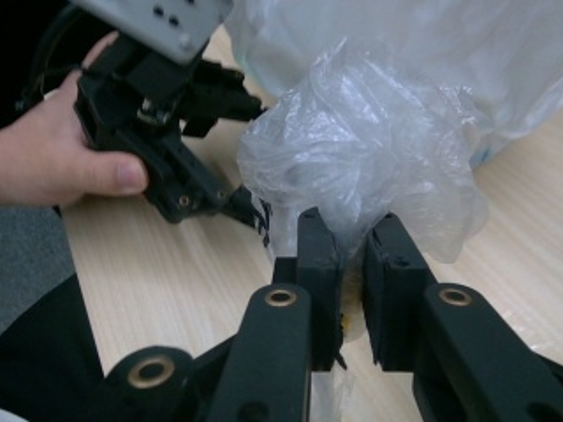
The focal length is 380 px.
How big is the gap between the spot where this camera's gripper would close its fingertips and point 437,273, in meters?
0.144

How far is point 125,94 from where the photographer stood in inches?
8.09

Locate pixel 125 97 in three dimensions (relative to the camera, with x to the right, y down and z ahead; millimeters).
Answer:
(-81, -59, 205)

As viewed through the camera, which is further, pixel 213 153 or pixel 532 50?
pixel 213 153

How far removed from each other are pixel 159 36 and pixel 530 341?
0.244 m

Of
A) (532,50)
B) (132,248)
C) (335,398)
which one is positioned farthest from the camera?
(132,248)

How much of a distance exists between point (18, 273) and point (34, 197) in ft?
3.815

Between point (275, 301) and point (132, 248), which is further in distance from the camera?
point (132, 248)

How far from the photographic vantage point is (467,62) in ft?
0.516

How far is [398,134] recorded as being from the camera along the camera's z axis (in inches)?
3.82

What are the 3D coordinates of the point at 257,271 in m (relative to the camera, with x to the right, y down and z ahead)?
(-0.015, 0.039, 0.247)

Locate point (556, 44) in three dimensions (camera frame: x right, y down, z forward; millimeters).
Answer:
(115, -70, 150)

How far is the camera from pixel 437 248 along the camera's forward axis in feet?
0.394

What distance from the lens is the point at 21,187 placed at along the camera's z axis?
249mm

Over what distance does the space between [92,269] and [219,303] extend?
94 mm

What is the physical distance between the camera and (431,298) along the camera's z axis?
6.8 centimetres

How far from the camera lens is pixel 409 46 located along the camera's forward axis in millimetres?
152

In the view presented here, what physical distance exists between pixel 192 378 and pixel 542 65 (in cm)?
18.6

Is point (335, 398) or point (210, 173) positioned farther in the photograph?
point (210, 173)

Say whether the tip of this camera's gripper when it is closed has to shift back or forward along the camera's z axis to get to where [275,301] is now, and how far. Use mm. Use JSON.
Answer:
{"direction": "back", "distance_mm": 42}

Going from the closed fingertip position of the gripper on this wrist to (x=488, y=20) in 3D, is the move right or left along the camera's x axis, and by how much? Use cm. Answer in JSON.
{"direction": "right", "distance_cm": 6.4}

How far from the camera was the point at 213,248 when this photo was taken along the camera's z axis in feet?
0.859

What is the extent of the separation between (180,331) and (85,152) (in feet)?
0.380

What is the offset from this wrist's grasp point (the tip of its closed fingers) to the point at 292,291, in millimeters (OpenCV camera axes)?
(-15, 9, -40)

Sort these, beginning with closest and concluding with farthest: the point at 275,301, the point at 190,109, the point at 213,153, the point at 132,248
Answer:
the point at 275,301, the point at 190,109, the point at 132,248, the point at 213,153

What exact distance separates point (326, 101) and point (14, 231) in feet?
4.868

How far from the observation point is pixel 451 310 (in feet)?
0.211
